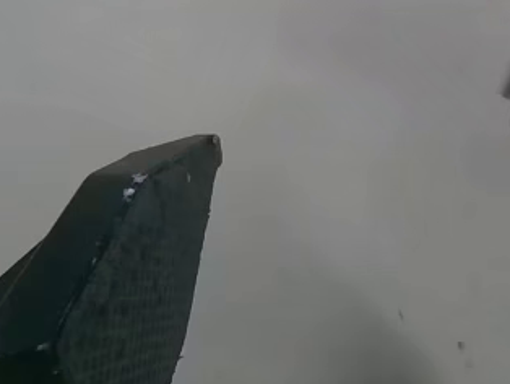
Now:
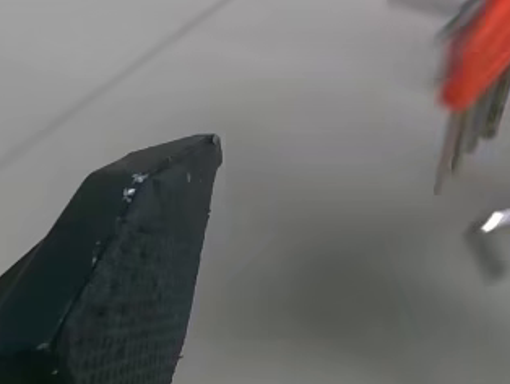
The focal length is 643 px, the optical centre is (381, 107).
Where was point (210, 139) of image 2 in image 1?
on the gripper
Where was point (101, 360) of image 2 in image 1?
on the gripper
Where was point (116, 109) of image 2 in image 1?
out of view
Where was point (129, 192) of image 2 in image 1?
on the gripper
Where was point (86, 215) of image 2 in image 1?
on the gripper
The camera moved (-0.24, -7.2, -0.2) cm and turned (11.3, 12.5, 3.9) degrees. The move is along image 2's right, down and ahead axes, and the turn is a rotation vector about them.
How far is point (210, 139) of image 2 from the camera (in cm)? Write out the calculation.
Same point in image 1: it moves with the camera, so can't triangulate
Estimated depth ≈ 10.0 cm
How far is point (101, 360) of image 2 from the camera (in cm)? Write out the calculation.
Same point in image 1: it moves with the camera, so can't triangulate
Estimated depth ≈ 6.2 cm
